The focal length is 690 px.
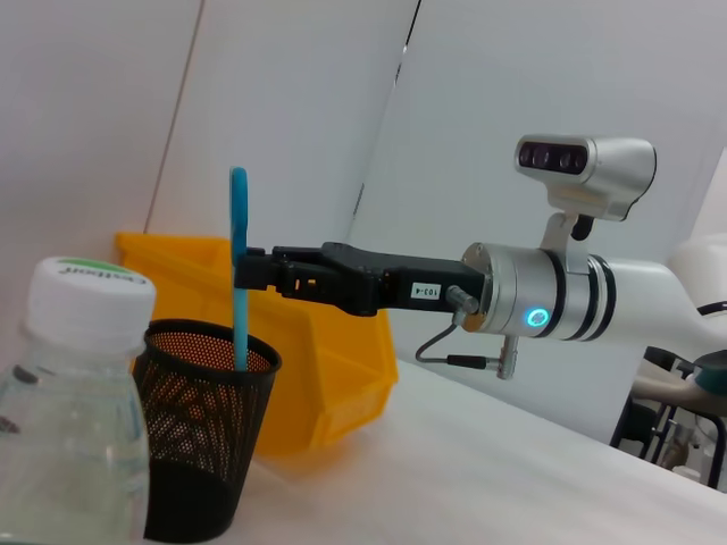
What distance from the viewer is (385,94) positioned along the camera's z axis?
895 mm

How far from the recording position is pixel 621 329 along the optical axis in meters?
0.465

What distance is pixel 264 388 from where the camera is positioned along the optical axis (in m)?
0.390

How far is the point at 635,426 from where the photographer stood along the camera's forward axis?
235.3cm

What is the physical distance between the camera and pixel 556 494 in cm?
61.6

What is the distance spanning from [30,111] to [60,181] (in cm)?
5.4

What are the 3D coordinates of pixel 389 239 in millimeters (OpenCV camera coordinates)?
(45, -49, 919)

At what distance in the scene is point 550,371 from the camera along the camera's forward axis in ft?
2.801

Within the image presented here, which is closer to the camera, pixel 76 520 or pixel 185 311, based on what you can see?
pixel 76 520

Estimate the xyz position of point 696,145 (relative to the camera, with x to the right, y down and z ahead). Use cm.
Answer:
(38.4, -14.6, 78.6)

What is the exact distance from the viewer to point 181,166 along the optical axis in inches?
22.90

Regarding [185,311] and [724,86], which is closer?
[185,311]

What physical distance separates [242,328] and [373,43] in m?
0.503

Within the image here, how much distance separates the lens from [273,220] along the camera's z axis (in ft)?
2.467

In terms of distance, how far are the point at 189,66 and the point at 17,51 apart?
0.507 feet

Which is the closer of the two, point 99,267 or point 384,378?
point 99,267

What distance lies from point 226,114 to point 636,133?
1.572 feet
